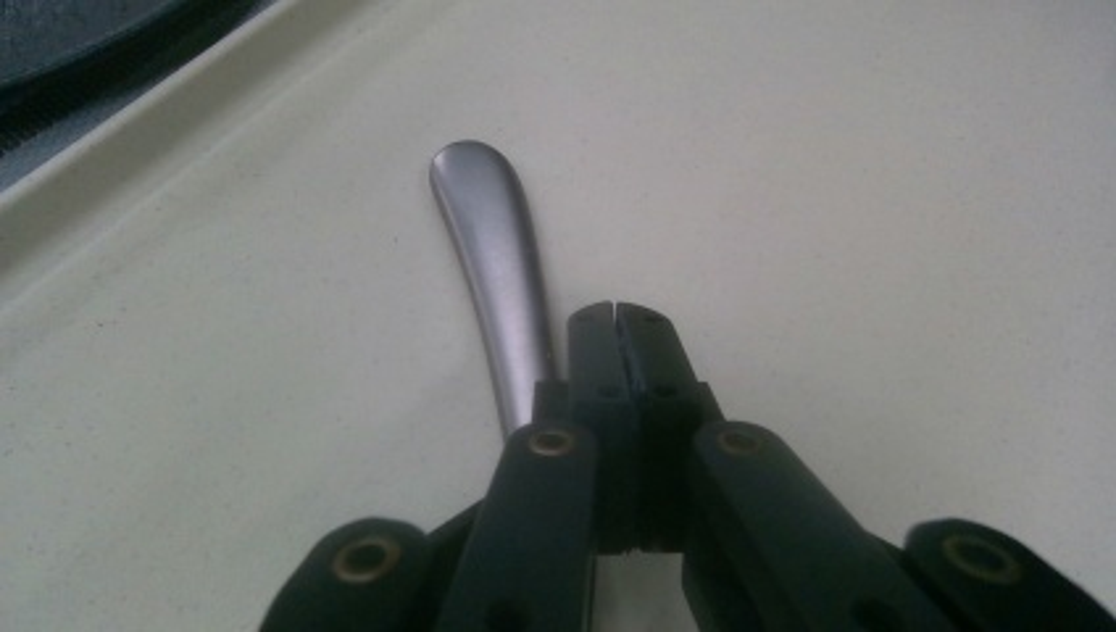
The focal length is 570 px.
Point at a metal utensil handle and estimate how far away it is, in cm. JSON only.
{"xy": [493, 251], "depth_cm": 11.9}
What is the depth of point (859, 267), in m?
0.13
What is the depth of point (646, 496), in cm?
7.6
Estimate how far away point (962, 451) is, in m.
0.12
